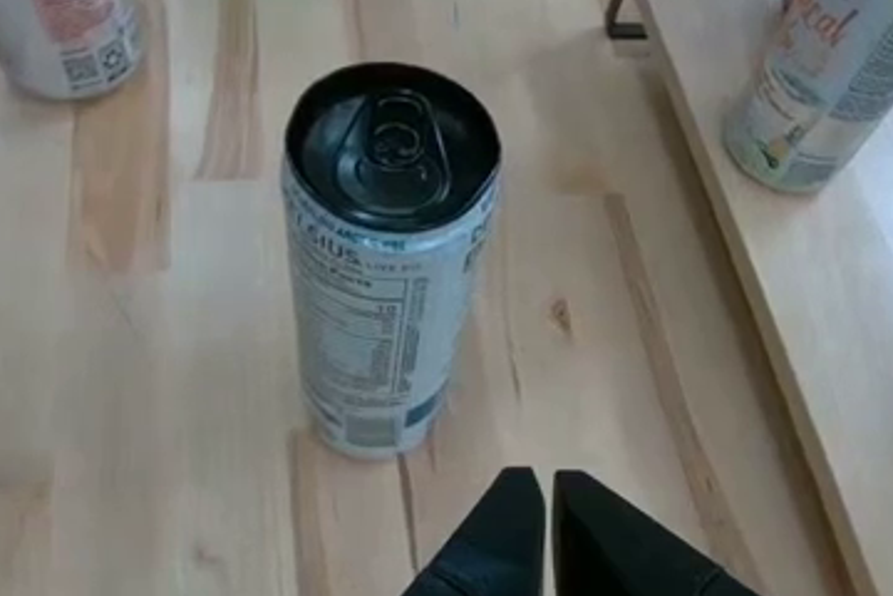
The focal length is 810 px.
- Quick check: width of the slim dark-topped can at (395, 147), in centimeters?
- 5.2 centimeters.
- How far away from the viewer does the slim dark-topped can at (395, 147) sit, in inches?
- 8.0 inches.
